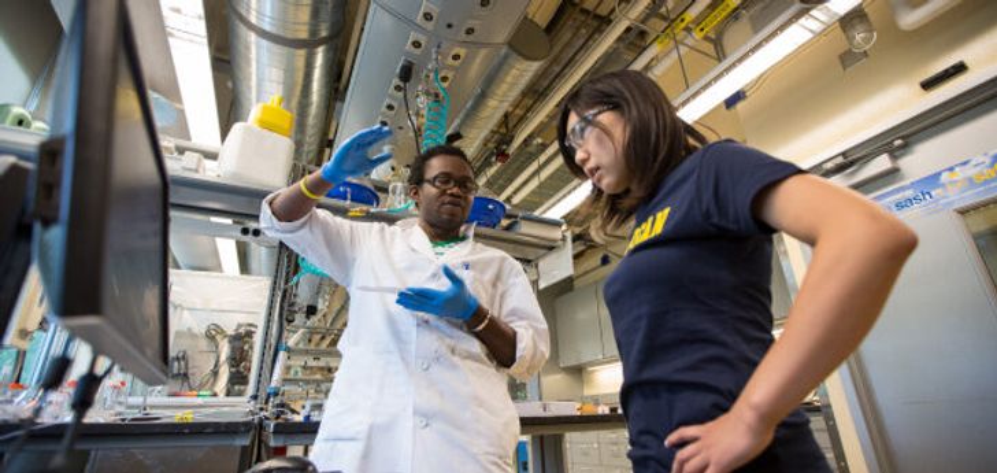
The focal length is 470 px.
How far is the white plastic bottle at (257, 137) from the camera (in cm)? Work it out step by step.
Edges: (274, 95), (274, 189)
Real size: about 31.3 cm
Size in the image = 189 - 95 = 94 px
Depth = focal length * real size / size in the image = 470 * 31.3 / 94 = 156.5 cm
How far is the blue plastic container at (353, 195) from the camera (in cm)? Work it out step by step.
Edges: (328, 191), (380, 201)
Real size: about 19.7 cm
Size in the image = sqrt((380 - 328)^2 + (201 - 191)^2) = 53 px
Depth = focal length * real size / size in the image = 470 * 19.7 / 53 = 174.7 cm
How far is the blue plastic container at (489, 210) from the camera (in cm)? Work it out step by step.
Edges: (470, 207), (505, 217)
Real size: about 14.2 cm
Size in the image = sqrt((505 - 470)^2 + (217 - 207)^2) = 36 px
Depth = focal length * real size / size in the image = 470 * 14.2 / 36 = 185.4 cm
